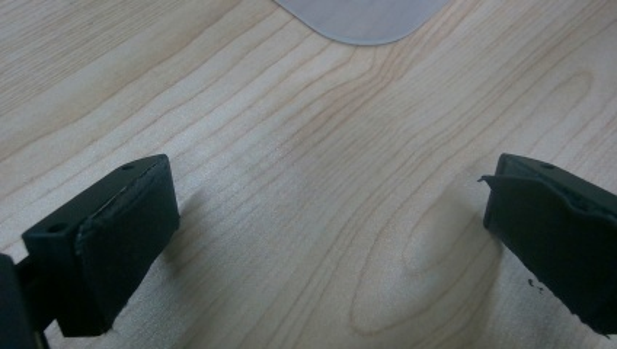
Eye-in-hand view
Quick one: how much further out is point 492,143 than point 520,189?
0.037 metres.
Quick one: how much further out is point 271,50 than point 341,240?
0.026 metres.
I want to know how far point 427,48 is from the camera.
0.125 metres.
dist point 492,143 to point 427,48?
0.045 metres.
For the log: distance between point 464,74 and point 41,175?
0.154 metres.
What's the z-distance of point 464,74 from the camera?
0.121 metres.
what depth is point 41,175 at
0.103 metres.
